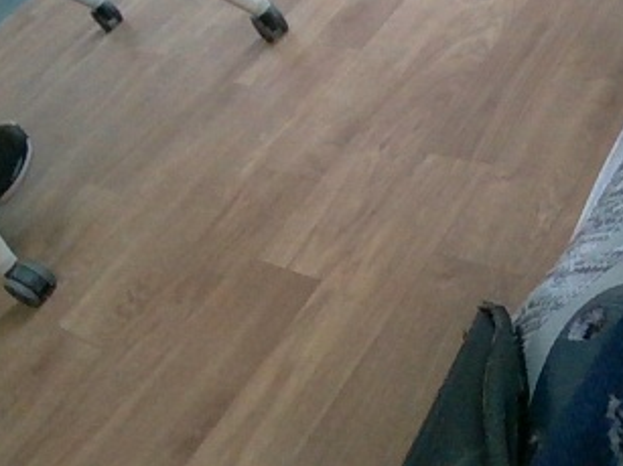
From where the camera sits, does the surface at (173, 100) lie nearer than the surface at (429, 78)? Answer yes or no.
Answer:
No.
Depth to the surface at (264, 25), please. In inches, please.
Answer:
About 51.2 inches.
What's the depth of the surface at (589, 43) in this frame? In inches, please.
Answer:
About 36.4 inches.
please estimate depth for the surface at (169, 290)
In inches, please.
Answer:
About 40.5 inches.
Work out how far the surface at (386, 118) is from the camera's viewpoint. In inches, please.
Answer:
About 40.8 inches.
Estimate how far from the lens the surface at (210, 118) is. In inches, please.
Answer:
About 49.9 inches.
